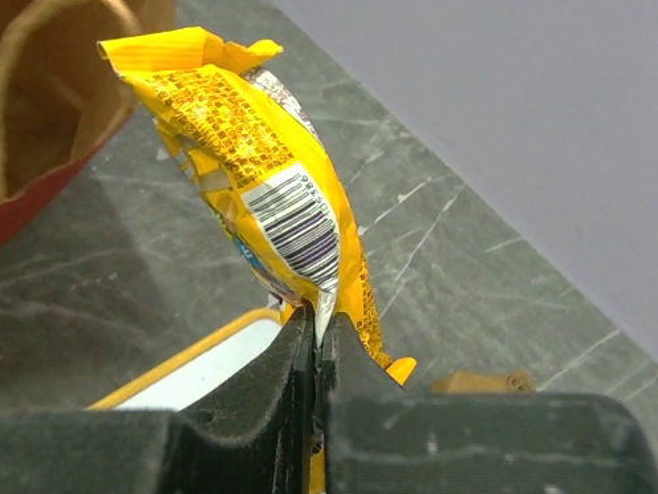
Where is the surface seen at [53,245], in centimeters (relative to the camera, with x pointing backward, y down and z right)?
(-42.6, -0.1, -22.2)

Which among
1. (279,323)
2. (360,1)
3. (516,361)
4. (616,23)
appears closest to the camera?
(279,323)

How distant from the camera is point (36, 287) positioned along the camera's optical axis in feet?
1.326

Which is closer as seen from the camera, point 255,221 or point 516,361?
point 255,221

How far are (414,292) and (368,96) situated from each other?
26.5 cm

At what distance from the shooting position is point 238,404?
0.081 meters

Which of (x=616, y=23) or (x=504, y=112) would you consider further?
(x=504, y=112)

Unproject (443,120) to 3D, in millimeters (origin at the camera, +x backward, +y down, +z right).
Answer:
(-603, -147, 133)

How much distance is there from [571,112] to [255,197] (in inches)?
18.44

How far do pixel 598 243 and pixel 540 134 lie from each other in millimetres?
134

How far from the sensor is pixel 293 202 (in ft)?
0.418

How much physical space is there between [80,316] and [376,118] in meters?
0.391

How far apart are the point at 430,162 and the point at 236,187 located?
1.701ft

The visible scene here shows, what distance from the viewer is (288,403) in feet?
0.274

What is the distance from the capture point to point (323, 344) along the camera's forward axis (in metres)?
0.114

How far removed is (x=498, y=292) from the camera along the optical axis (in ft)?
1.796

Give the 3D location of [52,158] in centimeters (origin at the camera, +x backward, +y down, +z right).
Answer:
(-44.1, -7.4, -23.1)

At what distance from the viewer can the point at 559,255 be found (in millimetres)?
590

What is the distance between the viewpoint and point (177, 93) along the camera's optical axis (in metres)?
0.121

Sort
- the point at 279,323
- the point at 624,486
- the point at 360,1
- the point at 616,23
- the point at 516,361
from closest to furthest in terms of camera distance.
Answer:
the point at 624,486
the point at 279,323
the point at 616,23
the point at 516,361
the point at 360,1

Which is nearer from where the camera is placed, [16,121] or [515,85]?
[16,121]

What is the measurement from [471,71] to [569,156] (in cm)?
13.5

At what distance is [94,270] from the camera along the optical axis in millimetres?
426
